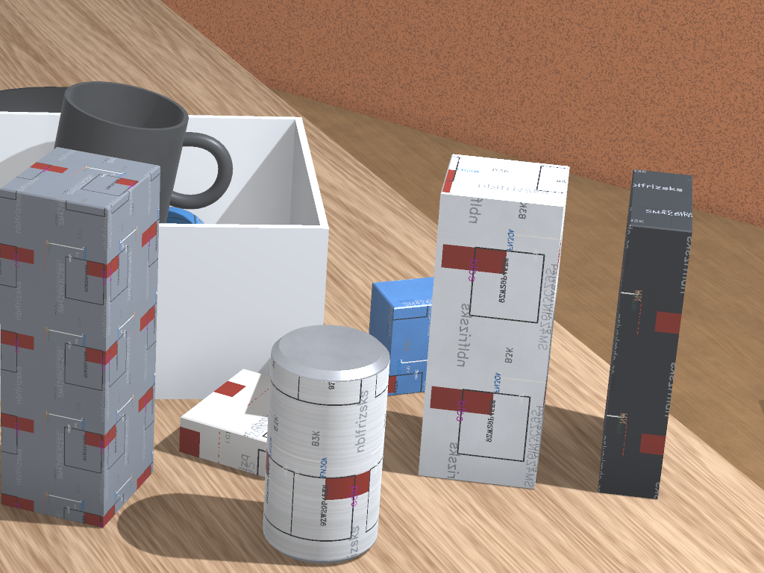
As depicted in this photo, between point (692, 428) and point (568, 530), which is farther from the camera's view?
point (692, 428)

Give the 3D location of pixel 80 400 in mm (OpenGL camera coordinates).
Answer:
(-169, -64, -1276)

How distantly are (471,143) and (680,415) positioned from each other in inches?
43.60

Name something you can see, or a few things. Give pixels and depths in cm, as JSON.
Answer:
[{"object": "can", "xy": [325, 442], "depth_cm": 124.8}]

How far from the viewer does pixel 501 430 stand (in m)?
1.36

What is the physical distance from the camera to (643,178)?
4.510 ft

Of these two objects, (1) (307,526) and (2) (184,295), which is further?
(2) (184,295)

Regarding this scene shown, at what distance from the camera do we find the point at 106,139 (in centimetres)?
147.3

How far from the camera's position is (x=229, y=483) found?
1361 mm

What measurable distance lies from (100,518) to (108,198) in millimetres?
193

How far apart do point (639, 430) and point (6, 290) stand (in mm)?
384

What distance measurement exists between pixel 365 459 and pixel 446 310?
0.12 metres

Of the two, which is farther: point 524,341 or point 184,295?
point 184,295

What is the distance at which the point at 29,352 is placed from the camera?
127.4cm

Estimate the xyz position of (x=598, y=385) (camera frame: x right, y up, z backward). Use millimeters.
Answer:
(144, -66, -1513)

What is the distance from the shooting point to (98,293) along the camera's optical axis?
1.25 m

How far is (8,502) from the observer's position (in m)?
1.32

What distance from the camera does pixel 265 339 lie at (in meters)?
1.45
